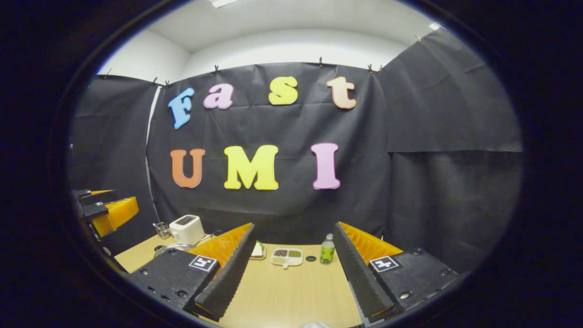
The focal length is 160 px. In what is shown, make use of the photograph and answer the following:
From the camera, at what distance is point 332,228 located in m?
0.904

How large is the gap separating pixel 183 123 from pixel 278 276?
1241mm

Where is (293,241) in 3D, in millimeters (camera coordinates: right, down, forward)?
(11, 591, 905)

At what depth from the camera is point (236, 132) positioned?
0.938 metres

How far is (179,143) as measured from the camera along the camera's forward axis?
35.50 inches

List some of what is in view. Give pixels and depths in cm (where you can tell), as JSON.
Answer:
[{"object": "small dark disc", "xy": [311, 258], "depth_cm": 63.7}, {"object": "divided dish", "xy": [287, 256], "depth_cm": 64.8}, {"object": "small glass", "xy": [163, 230]}, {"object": "white toaster", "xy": [187, 229], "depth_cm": 63.0}, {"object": "worktop", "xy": [292, 296]}]

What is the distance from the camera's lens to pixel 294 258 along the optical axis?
0.635m

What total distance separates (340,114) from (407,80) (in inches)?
21.68

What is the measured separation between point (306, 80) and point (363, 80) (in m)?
0.435

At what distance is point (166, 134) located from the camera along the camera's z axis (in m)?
0.894

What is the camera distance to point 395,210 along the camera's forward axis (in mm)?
758

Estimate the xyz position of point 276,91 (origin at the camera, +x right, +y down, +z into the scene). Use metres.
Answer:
(-0.102, -0.560, 0.940)

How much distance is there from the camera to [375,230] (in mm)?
881

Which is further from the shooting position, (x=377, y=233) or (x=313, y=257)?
(x=377, y=233)

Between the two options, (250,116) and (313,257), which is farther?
(250,116)

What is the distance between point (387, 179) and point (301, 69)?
105.7 cm

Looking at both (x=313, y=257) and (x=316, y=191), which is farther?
(x=316, y=191)

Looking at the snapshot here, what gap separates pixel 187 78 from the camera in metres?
0.914
